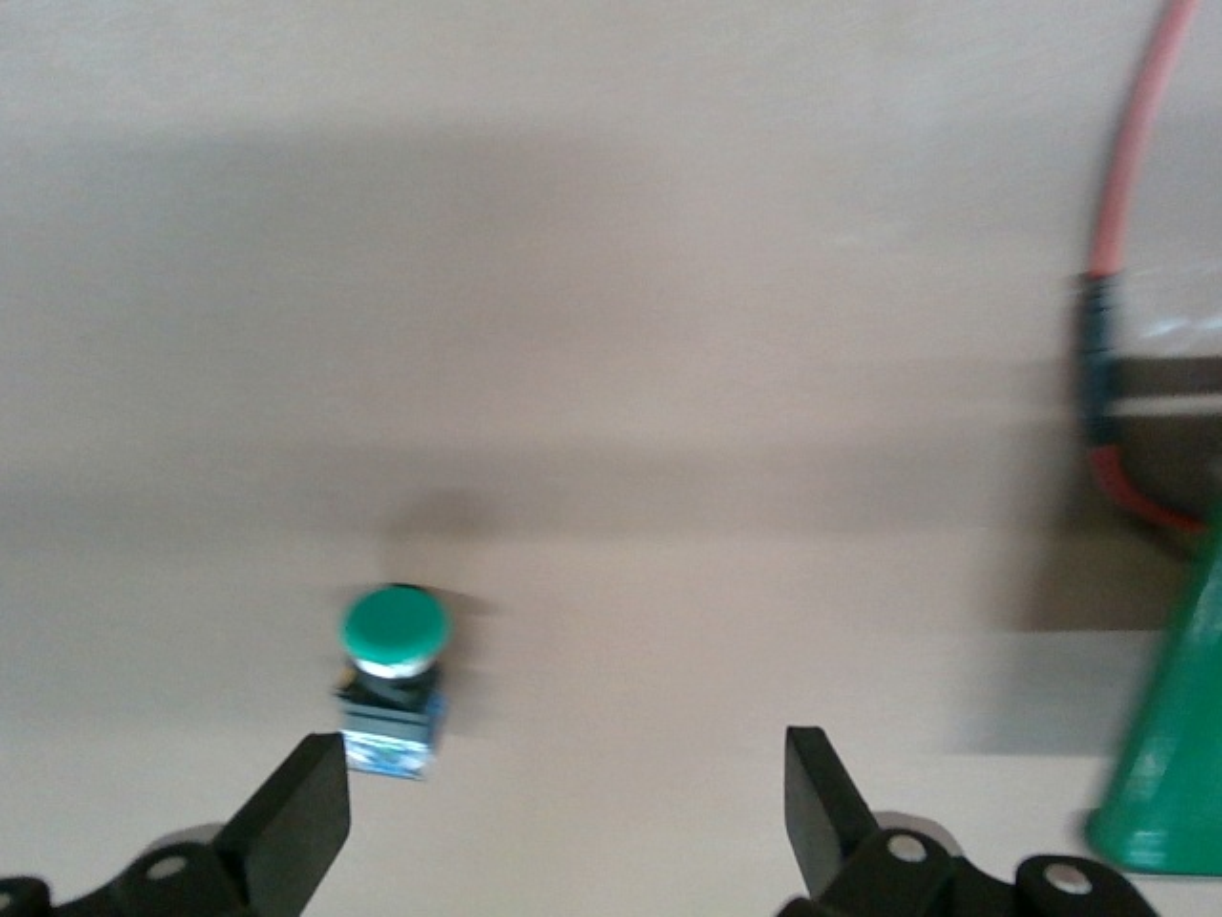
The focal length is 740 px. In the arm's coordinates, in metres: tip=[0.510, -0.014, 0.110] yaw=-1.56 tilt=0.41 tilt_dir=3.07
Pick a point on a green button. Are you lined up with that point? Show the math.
Green button: pixel (396, 625)
Spot straight below the gripper: (597, 480)
Offset right in the picture ≈ -0.076 m
Offset up in the picture ≈ -0.050 m
Picture right, in the arm's axes = (cos(yaw), sin(yaw)) = (cos(-1.56), sin(-1.56)) = (0.011, -1.000)
Picture up, in the arm's axes = (-sin(yaw), cos(yaw)) = (1.000, 0.011)
Move = offset right * picture right + offset up * picture up = -0.076 * (0.011, -1.000) + (-0.050) * (1.000, 0.011) = (-0.051, 0.075) m
Target = tip + move = (0.510, -0.014) + (-0.051, 0.075) = (0.459, 0.061) m
Distance to move = sqrt((-0.051)^2 + 0.075^2) = 0.091 m
Lined up (within 0.02 m)? 0.091 >= 0.02, so no
